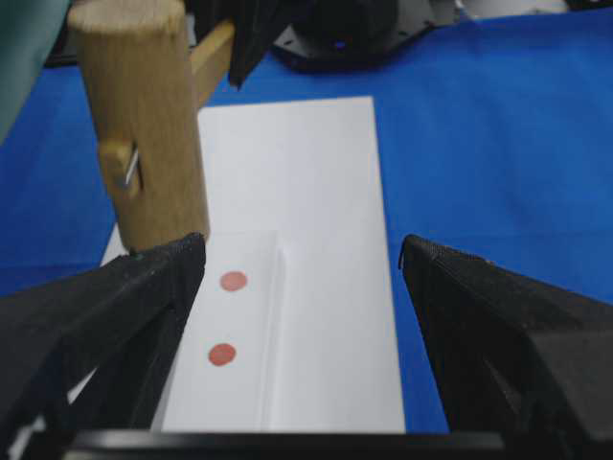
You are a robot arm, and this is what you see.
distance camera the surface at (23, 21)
About 27.0in.
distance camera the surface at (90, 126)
About 24.0in.
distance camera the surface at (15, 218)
About 20.3in.
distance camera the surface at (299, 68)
About 25.6in.
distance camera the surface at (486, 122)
About 21.6in.
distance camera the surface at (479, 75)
About 23.8in.
